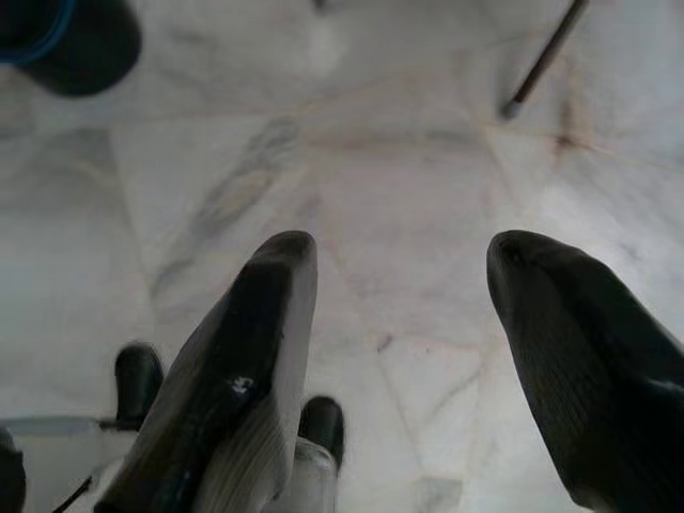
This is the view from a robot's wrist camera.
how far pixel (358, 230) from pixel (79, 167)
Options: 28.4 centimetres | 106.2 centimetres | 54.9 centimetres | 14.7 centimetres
54.9 centimetres

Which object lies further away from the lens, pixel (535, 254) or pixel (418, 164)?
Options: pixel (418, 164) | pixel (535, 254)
pixel (418, 164)

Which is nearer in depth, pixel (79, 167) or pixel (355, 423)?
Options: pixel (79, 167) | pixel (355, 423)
pixel (355, 423)

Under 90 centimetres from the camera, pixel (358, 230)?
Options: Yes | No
Yes

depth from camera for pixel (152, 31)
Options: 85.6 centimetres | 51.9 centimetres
85.6 centimetres

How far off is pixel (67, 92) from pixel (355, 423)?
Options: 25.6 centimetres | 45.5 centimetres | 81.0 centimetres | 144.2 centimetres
81.0 centimetres

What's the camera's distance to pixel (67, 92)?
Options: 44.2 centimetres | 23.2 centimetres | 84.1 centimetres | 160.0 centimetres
84.1 centimetres

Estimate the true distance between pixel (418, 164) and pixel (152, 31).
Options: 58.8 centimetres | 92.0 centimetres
58.8 centimetres

